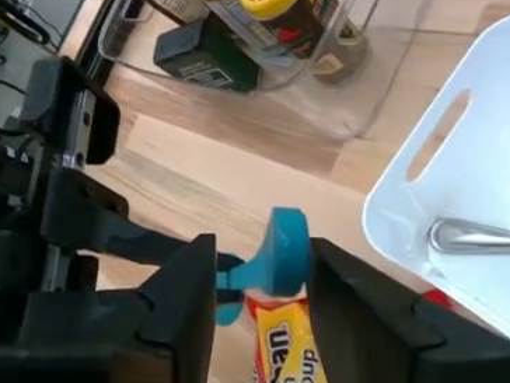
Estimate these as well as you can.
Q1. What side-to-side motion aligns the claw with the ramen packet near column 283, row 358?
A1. 1.0 in right

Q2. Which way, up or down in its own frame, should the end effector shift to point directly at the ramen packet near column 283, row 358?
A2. down

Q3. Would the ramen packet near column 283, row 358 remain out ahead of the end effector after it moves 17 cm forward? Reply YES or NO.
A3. NO

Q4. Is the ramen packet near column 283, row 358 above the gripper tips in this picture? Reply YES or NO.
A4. NO

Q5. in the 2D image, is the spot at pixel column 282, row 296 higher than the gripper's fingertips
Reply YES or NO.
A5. NO

